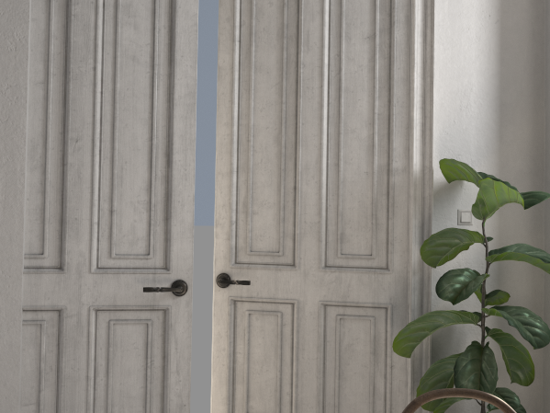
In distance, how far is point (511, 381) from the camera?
12.7 feet

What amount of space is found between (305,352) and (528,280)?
1.21 m

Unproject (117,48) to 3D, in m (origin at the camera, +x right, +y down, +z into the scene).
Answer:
(-0.75, -0.76, 3.93)

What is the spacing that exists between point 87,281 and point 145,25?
126 cm

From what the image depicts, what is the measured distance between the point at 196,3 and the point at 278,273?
1.44m

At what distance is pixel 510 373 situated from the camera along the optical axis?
3943mm

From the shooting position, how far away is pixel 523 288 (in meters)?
4.15

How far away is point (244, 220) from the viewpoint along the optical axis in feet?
14.3

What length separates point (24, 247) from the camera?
3883 mm

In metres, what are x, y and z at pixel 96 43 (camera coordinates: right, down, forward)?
(-0.85, -0.78, 3.90)

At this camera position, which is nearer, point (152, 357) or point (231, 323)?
point (152, 357)

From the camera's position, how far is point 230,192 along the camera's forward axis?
4.35 meters

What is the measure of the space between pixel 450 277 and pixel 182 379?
1376mm

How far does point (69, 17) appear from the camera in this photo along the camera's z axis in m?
3.90

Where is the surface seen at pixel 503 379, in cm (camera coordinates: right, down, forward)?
(117, 88, 414)

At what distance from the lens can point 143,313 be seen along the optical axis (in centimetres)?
396

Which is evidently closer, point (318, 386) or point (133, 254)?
point (133, 254)

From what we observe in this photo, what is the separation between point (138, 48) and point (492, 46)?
5.88 feet

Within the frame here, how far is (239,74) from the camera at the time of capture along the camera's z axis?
436 centimetres

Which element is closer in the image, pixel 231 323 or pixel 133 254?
pixel 133 254

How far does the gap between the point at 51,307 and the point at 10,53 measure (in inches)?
47.3
